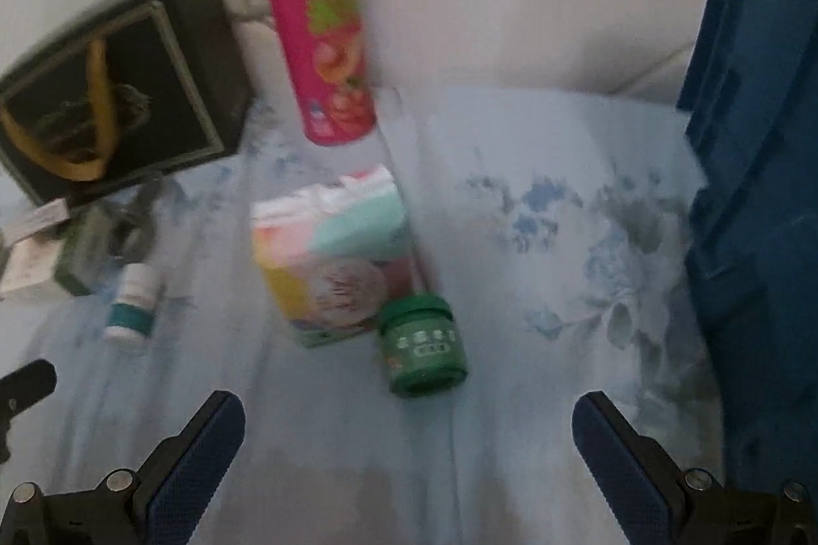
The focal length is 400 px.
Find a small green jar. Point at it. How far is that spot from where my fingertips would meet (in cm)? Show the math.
Where the fingertips would meet: pixel (410, 387), depth ≈ 12.9 cm
Small green jar: pixel (421, 347), depth ≈ 19.1 cm
Forward = object depth − fingertip depth = 19.1 − 12.9 = 6.2 cm
Right of the fingertips ≈ 0.5 cm
Down from the fingertips ≈ -0.2 cm
Distance = √(forward² + right² + down²) = √(6.2² + 0.5² + (-0.2)²) = 6.2 cm
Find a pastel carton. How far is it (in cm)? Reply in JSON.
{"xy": [333, 257], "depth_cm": 17.4}
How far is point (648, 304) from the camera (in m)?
0.225
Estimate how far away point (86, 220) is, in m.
0.266
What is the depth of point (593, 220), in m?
0.265
